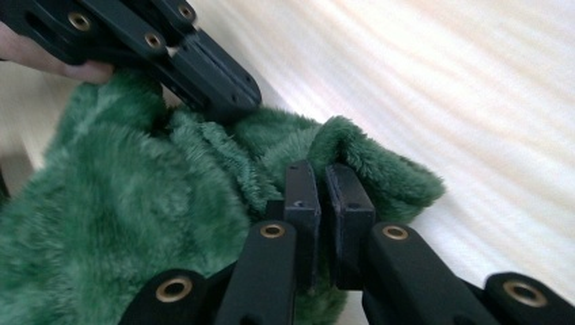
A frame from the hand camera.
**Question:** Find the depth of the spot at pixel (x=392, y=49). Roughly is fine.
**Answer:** 0.17 metres or so.

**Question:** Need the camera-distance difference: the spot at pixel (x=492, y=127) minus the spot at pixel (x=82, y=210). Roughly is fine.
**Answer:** By about 0.06 metres.

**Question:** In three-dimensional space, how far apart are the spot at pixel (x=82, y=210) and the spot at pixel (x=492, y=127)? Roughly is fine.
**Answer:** 0.18 metres or so.

